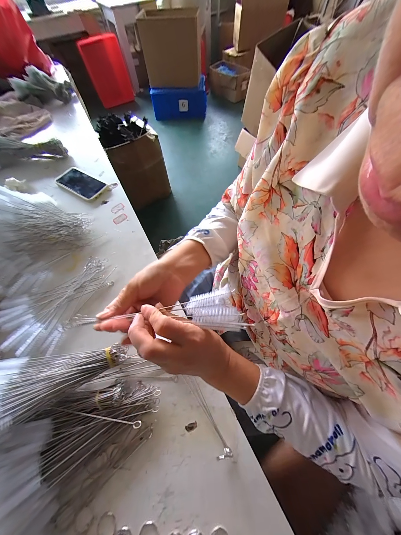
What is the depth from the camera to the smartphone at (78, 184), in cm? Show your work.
Edge pixels: (62, 173), (100, 194)
Actual span across the view ≈ 12.9 cm
Apparent span = sqrt((100 - 62)^2 + (194 - 173)^2) = 43 px
Focal length ≈ 180 px
Depth = focal length * actual span / apparent span = 180 * 12.9 / 43 = 54.0 cm
